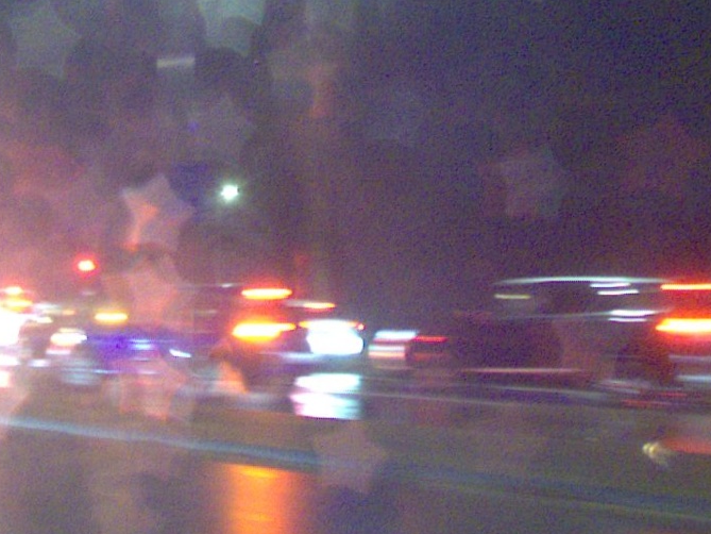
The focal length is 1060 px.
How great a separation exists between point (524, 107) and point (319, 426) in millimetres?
29894

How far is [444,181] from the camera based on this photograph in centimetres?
6166

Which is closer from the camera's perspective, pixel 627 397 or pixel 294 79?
pixel 627 397

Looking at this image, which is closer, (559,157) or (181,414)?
(181,414)

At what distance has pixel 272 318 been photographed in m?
13.8

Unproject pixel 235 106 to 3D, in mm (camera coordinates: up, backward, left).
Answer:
(4544, -30813, 3542)

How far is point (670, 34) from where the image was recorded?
24.0 m

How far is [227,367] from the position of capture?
13.6 m

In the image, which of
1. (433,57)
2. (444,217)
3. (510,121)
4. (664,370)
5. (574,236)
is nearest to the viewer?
(664,370)

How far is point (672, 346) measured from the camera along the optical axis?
13.7m

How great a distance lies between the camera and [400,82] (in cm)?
2964

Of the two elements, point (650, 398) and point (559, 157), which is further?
point (559, 157)

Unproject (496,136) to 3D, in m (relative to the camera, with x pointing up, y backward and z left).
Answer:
(4.59, -39.45, -4.98)

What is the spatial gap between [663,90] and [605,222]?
16.7 metres

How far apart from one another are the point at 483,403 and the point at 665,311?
2499mm

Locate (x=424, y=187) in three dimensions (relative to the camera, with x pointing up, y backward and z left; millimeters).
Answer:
(4259, -60199, -3692)

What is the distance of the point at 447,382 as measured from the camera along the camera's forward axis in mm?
15354

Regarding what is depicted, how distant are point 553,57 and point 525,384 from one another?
2614 centimetres

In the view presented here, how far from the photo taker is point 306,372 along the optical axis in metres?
14.0

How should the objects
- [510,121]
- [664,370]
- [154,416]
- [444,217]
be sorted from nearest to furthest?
[154,416] < [664,370] < [510,121] < [444,217]

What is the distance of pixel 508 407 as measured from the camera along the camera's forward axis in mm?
13657

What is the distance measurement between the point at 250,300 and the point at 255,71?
1854 cm

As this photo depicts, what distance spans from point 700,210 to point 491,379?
68.6m
